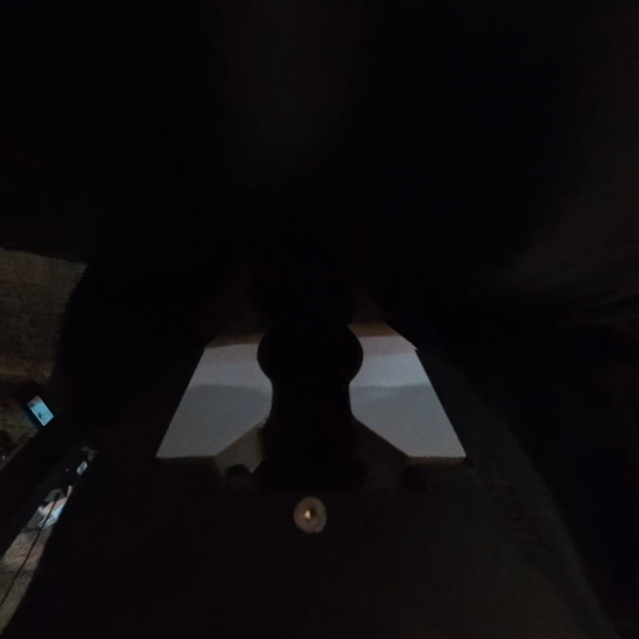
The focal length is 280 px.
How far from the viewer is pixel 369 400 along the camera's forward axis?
0.08m

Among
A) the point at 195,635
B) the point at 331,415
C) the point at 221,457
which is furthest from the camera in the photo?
the point at 331,415

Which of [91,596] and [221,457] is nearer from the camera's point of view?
[91,596]

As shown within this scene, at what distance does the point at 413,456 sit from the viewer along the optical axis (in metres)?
0.06

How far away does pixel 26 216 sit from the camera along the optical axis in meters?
0.07

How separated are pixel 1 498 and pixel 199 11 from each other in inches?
29.87

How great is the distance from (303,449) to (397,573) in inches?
3.53

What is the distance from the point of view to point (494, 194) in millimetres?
73

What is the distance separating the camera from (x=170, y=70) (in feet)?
0.17

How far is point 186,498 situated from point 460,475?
5.6 cm

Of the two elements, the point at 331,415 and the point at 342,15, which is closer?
the point at 342,15

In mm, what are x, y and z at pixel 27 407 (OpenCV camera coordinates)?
(-677, 206, 635)

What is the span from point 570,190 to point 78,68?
0.355ft

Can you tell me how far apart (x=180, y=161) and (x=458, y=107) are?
0.199 ft

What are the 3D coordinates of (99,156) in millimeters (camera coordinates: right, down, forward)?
(-50, -37, 63)

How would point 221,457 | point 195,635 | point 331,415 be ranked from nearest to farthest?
point 195,635 → point 221,457 → point 331,415

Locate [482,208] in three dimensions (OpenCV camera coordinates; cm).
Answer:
(4.3, -2.9, 7.6)

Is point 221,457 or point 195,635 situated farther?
point 221,457

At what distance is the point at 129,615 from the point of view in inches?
1.51

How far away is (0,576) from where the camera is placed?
0.91m

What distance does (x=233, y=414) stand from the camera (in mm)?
72

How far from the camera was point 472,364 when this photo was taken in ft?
0.44

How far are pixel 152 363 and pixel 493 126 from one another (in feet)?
0.51
